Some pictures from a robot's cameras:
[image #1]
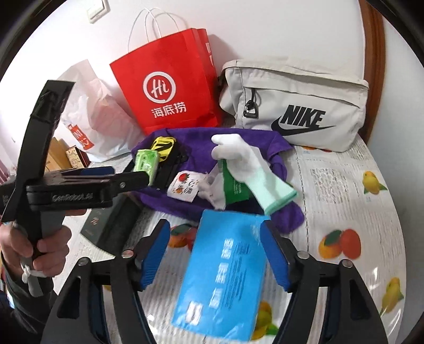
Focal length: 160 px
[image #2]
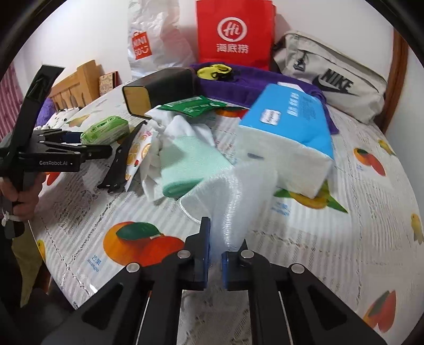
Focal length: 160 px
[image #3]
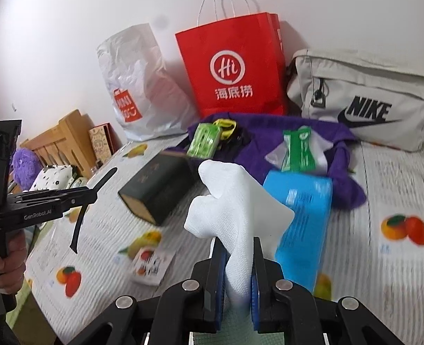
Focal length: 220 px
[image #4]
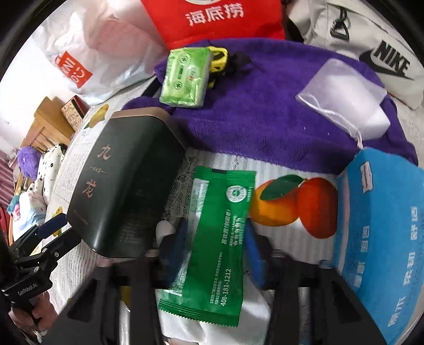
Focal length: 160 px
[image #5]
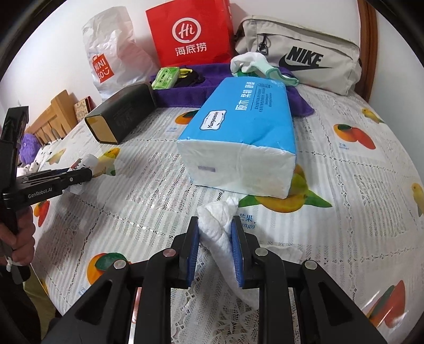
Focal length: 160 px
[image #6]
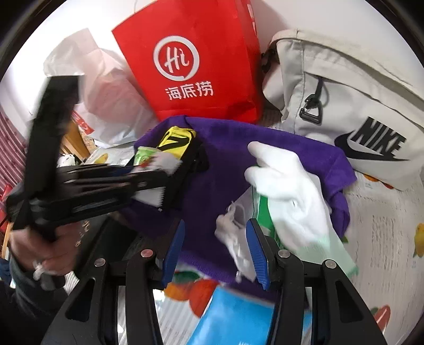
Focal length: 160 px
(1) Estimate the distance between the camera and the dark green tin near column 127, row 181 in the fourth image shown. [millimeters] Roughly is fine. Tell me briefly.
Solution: Depth: 101 millimeters.
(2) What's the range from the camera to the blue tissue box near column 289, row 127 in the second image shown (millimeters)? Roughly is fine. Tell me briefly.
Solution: About 123 millimeters from the camera.
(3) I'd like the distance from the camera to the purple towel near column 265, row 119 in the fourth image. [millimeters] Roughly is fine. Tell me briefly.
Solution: Roughly 153 millimeters from the viewpoint.
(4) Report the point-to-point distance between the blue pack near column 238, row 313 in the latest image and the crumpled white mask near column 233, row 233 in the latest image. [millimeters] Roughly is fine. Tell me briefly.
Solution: ~85 millimeters
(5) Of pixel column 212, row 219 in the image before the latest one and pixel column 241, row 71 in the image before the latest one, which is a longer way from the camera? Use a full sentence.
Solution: Pixel column 241, row 71 in the image before the latest one is more distant.
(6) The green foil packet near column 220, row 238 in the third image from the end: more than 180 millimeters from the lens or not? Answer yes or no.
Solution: No.
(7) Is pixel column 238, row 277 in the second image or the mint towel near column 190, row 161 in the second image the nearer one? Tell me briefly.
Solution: It's pixel column 238, row 277 in the second image.
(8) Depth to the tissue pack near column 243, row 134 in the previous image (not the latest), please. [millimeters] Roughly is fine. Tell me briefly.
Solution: Approximately 107 millimeters.
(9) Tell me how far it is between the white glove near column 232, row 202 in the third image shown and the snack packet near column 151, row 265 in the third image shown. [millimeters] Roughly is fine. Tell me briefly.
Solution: I get 216 millimeters.
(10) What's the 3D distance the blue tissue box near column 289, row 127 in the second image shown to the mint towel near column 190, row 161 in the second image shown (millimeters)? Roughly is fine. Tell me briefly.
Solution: Best guess: 94 millimeters.
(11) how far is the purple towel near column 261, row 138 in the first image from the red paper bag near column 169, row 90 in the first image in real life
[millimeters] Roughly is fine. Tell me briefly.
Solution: Around 235 millimeters, point to point.
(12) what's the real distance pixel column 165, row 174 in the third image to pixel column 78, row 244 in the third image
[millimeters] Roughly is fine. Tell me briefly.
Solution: It's about 240 millimeters.
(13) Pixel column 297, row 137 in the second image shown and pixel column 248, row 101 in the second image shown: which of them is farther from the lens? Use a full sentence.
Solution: Pixel column 248, row 101 in the second image shown, it's more distant.
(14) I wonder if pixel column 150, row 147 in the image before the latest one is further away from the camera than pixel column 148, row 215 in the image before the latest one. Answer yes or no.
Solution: Yes.
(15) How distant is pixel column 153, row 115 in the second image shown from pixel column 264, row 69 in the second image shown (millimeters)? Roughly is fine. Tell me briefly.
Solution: 396 millimeters or so.
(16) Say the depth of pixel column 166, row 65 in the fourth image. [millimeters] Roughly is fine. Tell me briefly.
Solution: It's about 203 millimeters away.
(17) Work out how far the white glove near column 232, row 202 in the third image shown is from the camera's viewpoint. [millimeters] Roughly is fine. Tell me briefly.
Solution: Roughly 116 millimeters.
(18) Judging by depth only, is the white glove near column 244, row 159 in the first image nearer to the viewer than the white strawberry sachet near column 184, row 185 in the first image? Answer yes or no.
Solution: Yes.
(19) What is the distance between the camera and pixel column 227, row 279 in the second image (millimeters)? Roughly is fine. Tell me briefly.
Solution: Its depth is about 67 millimeters.
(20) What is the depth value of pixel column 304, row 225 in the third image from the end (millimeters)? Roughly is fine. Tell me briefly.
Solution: About 116 millimeters from the camera.
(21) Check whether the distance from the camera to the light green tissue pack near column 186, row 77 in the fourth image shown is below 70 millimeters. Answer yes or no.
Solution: No.
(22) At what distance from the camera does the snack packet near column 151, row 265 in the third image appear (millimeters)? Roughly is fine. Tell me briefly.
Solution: It's 274 millimeters away.
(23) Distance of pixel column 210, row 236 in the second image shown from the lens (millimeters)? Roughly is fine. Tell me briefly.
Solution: Roughly 98 millimeters from the viewpoint.
